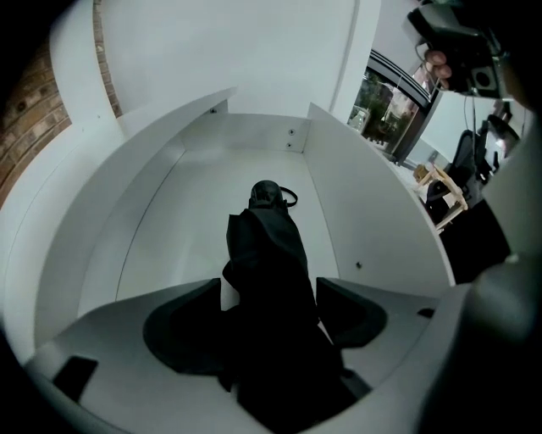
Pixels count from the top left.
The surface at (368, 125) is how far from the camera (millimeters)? 1206 mm
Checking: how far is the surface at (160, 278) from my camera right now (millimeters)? 116 mm
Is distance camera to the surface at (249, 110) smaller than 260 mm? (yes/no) no
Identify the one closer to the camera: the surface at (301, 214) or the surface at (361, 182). the surface at (361, 182)
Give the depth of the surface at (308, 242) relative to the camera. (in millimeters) 161 mm
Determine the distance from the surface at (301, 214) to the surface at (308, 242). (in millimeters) 44 mm
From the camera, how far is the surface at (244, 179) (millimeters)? 215 mm
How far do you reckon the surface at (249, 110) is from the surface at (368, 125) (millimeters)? 1707 mm
